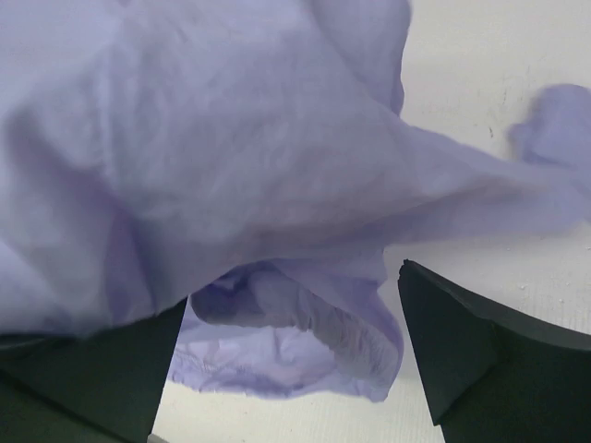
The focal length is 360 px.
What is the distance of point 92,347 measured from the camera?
3.12 inches

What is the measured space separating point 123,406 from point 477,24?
0.481 metres

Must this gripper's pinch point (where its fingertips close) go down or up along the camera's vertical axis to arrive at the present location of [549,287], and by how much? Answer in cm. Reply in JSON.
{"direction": "down", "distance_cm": 3.7}

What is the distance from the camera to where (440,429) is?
0.108 meters

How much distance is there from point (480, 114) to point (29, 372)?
1.367 feet

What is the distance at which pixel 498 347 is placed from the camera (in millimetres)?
77

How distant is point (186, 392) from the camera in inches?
18.02

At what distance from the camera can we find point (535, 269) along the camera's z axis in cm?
31.6

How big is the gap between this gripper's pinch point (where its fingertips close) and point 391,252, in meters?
0.252

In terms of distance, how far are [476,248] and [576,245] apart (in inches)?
3.06

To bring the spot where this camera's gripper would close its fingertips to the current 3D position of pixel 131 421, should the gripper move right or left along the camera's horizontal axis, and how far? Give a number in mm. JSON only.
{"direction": "left", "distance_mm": 44}

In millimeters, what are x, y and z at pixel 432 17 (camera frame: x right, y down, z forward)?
(164, -250, 429)

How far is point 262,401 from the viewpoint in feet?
1.334

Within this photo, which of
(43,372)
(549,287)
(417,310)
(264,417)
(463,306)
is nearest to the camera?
(43,372)

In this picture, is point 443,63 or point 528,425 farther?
point 443,63

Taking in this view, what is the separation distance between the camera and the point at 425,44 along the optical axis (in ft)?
1.395

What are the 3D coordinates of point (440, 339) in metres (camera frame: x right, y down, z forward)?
(0.043, 0.035, 0.108)

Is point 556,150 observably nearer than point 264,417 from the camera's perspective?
Yes

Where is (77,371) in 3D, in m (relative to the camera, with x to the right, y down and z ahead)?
(-0.046, 0.031, 0.074)

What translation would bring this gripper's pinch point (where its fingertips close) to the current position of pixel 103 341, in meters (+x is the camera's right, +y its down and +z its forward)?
(-0.044, 0.010, -0.065)

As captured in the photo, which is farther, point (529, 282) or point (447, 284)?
point (529, 282)

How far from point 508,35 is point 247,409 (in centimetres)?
50.5

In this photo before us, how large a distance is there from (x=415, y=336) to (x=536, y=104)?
13.07 inches

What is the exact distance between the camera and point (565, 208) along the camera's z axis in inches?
12.30

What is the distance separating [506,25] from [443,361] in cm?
42.2

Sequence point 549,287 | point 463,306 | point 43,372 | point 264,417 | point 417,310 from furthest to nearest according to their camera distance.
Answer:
1. point 264,417
2. point 549,287
3. point 417,310
4. point 463,306
5. point 43,372

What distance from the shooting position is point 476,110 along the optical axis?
0.376 meters
